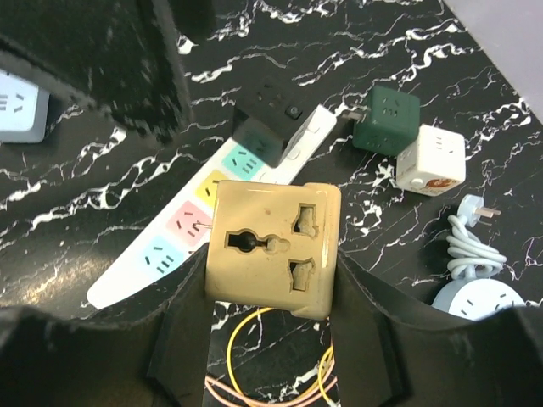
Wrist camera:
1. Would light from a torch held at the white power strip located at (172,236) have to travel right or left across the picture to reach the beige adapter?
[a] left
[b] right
[b] right
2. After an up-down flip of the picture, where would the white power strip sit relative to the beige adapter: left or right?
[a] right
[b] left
[b] left
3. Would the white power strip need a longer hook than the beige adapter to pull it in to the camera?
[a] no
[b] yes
[b] yes
